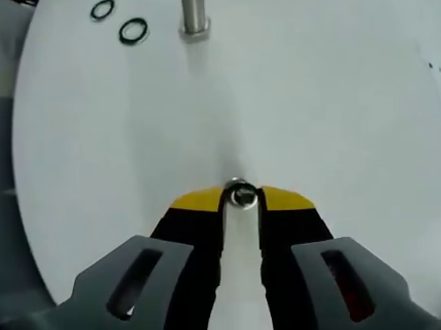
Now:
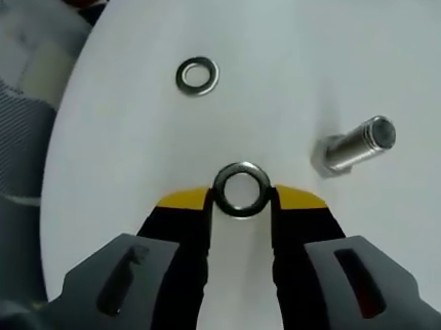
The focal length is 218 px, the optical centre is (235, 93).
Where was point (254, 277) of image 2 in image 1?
[159, 125]
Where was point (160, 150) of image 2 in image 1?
[87, 58]
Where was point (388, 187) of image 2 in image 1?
[255, 43]
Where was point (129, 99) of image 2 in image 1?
[66, 39]
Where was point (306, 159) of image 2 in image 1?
[178, 34]
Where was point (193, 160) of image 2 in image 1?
[106, 56]
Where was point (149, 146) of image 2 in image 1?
[80, 59]
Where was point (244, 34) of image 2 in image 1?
out of view
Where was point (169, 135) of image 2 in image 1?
[91, 48]
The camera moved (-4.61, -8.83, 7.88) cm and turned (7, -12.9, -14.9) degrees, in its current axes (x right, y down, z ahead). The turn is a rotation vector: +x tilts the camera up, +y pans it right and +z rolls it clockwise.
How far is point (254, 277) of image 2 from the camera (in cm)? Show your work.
In image 1: (159, 125)
Lens distortion: too large to triangulate
Depth ~ 10.9 cm
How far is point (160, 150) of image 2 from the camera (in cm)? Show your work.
In image 1: (87, 58)
Lens distortion: too large to triangulate
Depth ~ 15.1 cm
